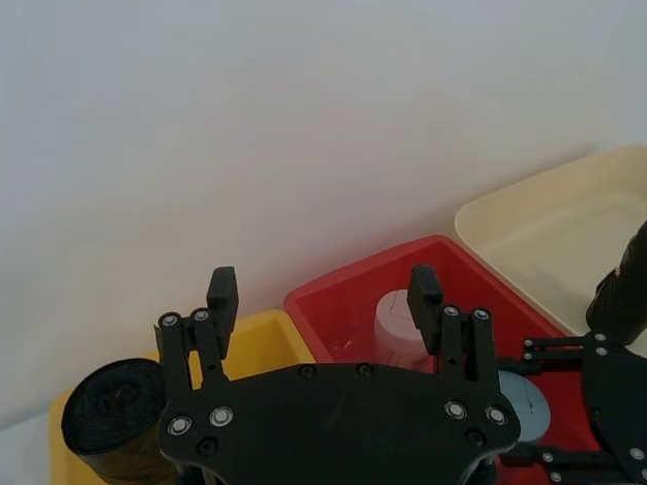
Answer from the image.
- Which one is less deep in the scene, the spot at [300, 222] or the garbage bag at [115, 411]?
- The garbage bag at [115, 411], by the look of it.
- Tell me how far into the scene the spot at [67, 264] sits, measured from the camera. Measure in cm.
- I'd estimate 27.0 cm.
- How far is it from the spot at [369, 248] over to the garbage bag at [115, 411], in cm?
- Somewhere around 29.8 cm.
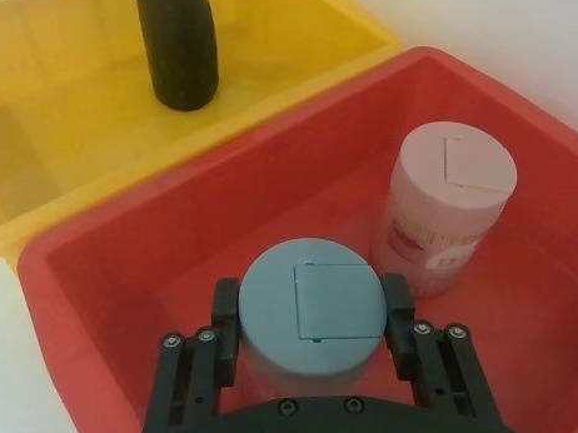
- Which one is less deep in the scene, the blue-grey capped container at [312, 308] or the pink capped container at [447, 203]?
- The blue-grey capped container, by the look of it.
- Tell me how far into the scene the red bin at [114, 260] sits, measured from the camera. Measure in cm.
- I'd estimate 21.3 cm.
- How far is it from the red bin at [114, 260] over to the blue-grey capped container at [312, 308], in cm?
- Somewhere around 9.8 cm.
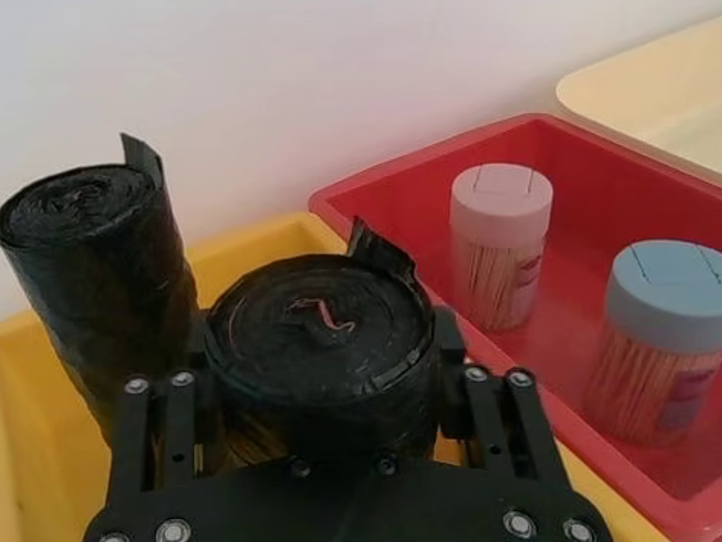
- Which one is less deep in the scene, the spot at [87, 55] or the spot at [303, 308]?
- The spot at [303, 308], by the look of it.
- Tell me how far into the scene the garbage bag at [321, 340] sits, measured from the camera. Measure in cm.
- I'd estimate 14.1 cm.
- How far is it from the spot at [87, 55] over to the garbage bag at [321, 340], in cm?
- Somewhere around 22.3 cm.
